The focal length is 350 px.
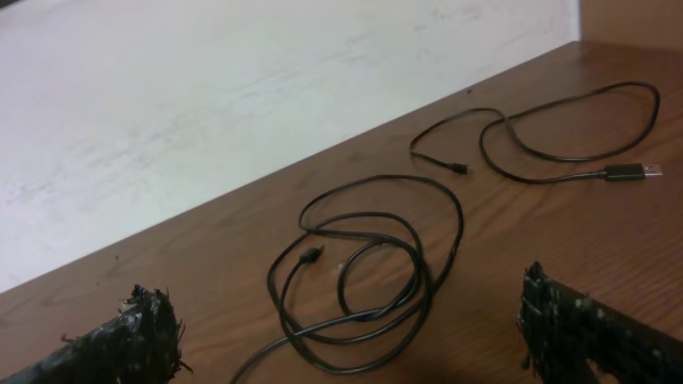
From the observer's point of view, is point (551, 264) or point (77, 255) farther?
point (77, 255)

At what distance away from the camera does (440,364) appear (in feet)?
0.80

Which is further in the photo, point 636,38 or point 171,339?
point 636,38

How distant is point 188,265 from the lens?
47.2cm

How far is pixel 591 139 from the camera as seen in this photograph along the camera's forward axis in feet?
1.25

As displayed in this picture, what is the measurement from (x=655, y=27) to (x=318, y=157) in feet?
1.74

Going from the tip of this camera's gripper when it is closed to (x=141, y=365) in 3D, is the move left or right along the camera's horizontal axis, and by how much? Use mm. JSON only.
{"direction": "left", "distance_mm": 47}

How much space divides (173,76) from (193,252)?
0.27 meters

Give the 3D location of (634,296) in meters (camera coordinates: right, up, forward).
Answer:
(0.201, -0.071, 0.232)

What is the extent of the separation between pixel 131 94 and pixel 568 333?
61.2 centimetres

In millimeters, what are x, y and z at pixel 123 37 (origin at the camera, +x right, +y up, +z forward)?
(-311, 221, 496)

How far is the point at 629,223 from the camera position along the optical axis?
0.28m

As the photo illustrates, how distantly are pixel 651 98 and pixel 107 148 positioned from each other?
0.76m

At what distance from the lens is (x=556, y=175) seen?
356 millimetres

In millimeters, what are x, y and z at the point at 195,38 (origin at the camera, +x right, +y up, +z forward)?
(-213, 226, 513)

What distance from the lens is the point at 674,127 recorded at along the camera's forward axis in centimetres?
35.0

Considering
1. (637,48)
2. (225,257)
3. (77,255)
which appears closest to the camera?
(225,257)

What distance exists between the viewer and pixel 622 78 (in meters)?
0.46

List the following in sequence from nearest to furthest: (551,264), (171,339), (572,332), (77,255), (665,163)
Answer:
(572,332) → (171,339) → (551,264) → (665,163) → (77,255)

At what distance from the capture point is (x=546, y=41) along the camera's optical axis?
616mm

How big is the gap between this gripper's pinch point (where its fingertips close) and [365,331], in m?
0.21

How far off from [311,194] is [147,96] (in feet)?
0.98

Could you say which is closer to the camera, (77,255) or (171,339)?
(171,339)

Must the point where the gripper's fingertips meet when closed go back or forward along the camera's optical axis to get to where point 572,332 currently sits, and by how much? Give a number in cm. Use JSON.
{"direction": "back", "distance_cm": 2.3}

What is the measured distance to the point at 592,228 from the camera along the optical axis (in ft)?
0.94

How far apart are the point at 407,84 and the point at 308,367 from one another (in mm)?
483

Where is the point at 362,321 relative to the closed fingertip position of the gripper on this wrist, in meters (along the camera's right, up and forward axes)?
(0.021, -0.077, 0.201)
